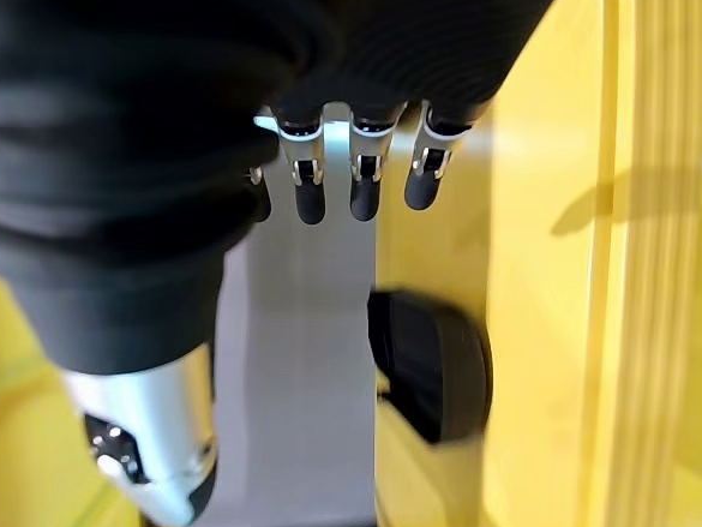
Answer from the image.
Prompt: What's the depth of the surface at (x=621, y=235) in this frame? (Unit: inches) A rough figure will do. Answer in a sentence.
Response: From the lens, the surface at (x=621, y=235) is about 8in away.

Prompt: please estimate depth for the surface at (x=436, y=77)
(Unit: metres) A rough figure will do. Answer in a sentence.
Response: Along the camera's viewing axis, the surface at (x=436, y=77) is 0.08m out.

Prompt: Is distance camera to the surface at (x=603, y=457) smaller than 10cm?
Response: no

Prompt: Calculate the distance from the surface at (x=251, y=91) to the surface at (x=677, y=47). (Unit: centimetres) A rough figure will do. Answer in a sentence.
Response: The vector from the surface at (x=251, y=91) to the surface at (x=677, y=47) has a length of 24cm.

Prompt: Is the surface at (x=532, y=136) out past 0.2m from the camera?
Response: yes

